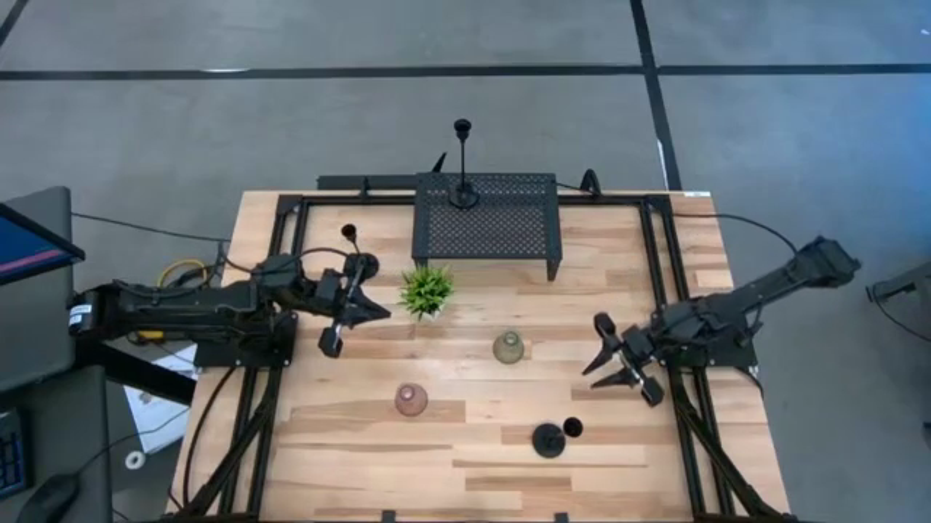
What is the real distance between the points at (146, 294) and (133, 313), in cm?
3.6
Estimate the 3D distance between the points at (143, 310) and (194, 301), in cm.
7.5
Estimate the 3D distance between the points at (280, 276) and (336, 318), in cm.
11.7
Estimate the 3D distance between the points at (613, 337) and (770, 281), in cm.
29.1
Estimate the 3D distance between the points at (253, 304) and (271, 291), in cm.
9.2
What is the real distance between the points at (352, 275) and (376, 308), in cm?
8.5
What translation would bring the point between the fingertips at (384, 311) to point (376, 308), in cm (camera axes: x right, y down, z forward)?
-1.5, -0.5, -0.4
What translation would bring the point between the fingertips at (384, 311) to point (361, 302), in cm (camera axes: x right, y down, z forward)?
-4.1, -1.5, 0.0
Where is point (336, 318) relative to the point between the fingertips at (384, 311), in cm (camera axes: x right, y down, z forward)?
-8.0, 1.1, -1.3
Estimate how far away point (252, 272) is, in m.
0.77
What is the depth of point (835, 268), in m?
0.83
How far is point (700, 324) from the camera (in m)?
0.77
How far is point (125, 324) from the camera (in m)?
0.79
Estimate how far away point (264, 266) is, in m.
0.77
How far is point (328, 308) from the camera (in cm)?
80.6
